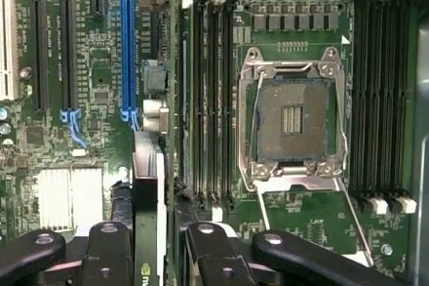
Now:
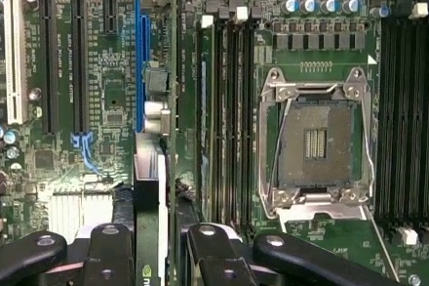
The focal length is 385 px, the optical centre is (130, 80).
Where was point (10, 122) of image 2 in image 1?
[2, 98]
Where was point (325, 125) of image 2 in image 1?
[301, 102]
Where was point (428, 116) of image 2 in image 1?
[398, 93]
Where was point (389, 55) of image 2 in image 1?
[361, 35]
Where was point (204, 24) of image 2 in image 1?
[184, 5]
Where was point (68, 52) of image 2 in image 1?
[57, 32]
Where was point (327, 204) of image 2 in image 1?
[303, 176]
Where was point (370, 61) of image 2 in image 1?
[343, 41]
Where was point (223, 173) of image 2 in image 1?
[205, 147]
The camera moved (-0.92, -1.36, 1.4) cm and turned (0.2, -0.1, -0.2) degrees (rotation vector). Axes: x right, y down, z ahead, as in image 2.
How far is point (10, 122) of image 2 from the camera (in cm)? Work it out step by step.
Same point in image 1: (2, 98)
Lens distortion: small
With the camera's turn undone = (2, 98) rotated by (-0.2, 0.1, 0.2) degrees = (3, 99)
Shift in y = 99 - 122 = -23 px
Pixels from centre = 99 - 80 = 19 px
Depth = (focal length * move down - pixels from centre * move ahead) / shift = (385 * (-1.36) - 19 * 1.4) / (-23) = (-523.6 - 26.6) / (-23) = -550.2 / (-23) = 23.9 cm
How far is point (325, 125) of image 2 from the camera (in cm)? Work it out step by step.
Same point in image 1: (301, 102)
Lens distortion: small
With the camera's turn undone = (301, 102) rotated by (-0.2, 0.1, 0.2) degrees = (302, 104)
Shift in x = 302 - 325 = -23 px
Pixels from centre = 302 - 130 = 172 px
Depth = (focal length * move right - pixels from centre * move ahead) / shift = (385 * (-0.92) - 172 * 1.4) / (-23) = (-354.2 - 240.8) / (-23) = -595 / (-23) = 25.9 cm
